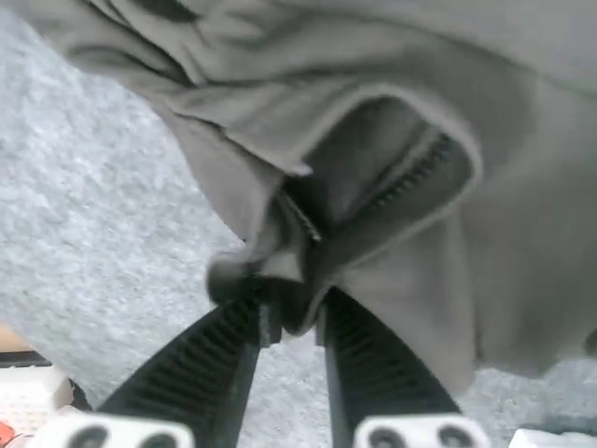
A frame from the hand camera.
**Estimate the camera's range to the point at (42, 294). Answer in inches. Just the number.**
7.4

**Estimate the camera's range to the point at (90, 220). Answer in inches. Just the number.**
6.3

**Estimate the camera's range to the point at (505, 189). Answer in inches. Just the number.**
4.9

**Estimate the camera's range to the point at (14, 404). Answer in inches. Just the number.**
9.0

